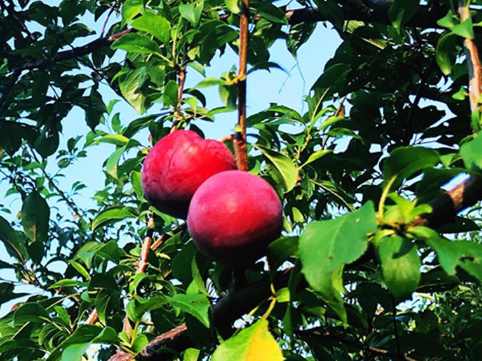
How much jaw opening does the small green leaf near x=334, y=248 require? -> 3.1 cm
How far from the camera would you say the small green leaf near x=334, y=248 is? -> 49.7 cm
